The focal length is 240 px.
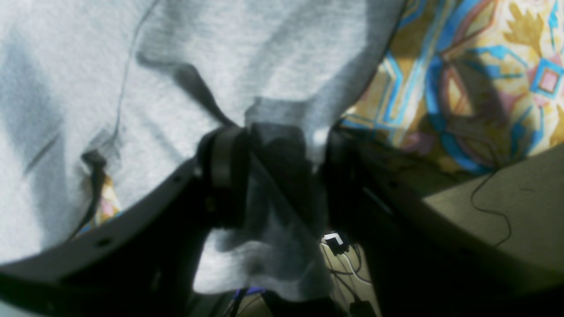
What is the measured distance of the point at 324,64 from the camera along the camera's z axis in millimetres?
109

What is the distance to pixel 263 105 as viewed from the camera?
0.361 ft

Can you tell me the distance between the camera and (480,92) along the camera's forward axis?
9.6 centimetres

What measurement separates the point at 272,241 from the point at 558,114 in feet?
0.422

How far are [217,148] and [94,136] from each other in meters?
0.110

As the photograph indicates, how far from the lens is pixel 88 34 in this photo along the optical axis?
0.133 metres

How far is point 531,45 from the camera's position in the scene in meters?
0.088

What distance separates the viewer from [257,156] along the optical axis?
0.372 ft

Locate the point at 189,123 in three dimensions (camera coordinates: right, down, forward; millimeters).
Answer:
(-45, -17, 117)

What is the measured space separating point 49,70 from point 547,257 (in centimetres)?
121.8

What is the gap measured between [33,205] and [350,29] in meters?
0.252

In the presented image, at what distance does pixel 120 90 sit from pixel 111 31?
1.20 inches

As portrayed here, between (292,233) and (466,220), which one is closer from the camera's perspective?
(292,233)

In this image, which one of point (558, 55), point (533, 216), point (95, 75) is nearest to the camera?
point (558, 55)

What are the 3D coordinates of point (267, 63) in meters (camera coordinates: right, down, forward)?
(-0.007, -0.046, 0.116)

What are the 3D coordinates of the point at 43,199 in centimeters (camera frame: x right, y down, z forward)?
(-17.7, 3.0, 17.7)

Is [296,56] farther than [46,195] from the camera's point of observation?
No

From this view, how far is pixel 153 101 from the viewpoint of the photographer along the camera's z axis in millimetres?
121

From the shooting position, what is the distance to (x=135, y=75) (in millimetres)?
130

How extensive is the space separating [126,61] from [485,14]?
0.168 meters

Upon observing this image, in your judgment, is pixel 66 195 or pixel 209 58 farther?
pixel 66 195

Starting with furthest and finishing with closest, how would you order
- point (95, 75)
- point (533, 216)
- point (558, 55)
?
1. point (533, 216)
2. point (95, 75)
3. point (558, 55)

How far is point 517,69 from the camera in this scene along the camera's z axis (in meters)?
0.091
